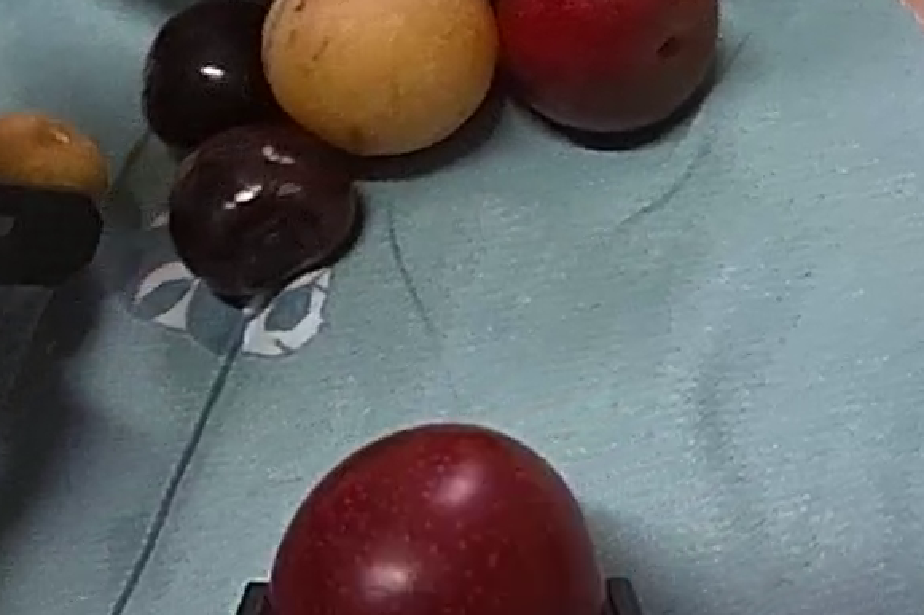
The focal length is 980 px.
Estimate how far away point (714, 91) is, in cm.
17.2
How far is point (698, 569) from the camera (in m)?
0.139
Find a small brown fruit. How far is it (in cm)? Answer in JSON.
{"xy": [34, 152], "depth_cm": 16.1}
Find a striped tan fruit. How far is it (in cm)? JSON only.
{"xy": [379, 56], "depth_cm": 15.4}
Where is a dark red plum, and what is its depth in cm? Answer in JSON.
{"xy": [440, 587], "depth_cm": 10.0}
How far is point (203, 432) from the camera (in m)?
0.166
